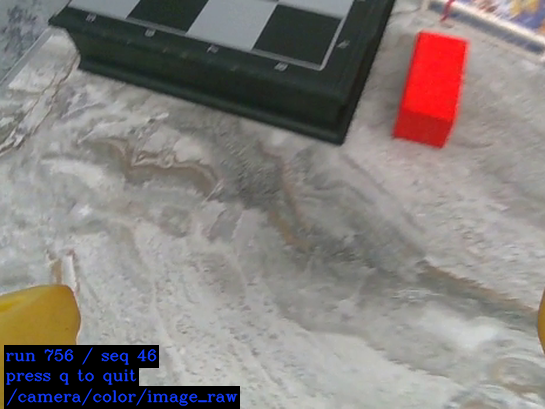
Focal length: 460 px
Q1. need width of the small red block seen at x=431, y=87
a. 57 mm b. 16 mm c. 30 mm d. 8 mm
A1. c. 30 mm

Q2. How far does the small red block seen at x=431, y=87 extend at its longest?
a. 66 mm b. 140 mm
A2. a. 66 mm

